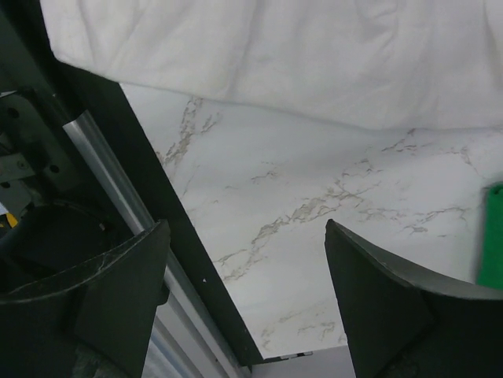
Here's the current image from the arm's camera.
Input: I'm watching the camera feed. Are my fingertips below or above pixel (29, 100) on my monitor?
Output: Below.
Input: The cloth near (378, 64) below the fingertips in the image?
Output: No.
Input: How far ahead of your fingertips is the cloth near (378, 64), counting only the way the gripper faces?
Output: 8.9 cm.
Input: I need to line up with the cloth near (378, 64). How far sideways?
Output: 7.7 cm right.
